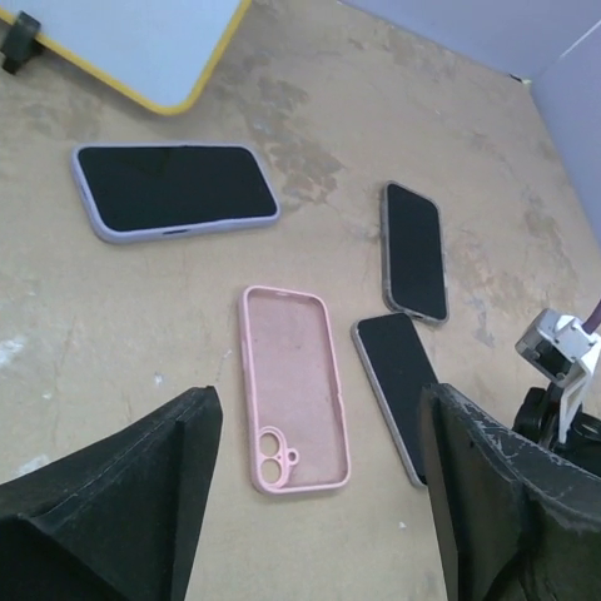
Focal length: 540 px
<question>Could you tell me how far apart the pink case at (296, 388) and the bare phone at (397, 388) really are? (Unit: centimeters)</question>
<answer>around 9.6 cm</answer>
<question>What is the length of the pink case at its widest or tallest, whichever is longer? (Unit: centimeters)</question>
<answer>around 15.6 cm</answer>
